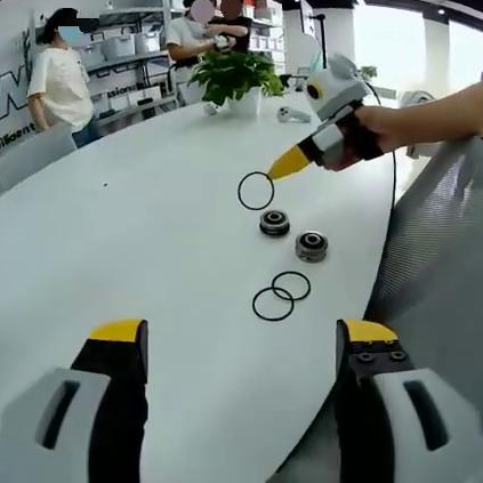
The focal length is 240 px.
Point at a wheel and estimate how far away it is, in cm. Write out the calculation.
Location: (276, 224)
Edge pixels: (259, 223), (289, 223)
Span in the image = 289 − 259 = 30 px
Real span ≈ 4.1 cm
Depth = focal length × real span ÷ span in the image = 240 × 4.1 ÷ 30 = 32.8 cm
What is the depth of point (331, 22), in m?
4.072
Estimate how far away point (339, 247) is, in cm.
30.8
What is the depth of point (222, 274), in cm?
28.3
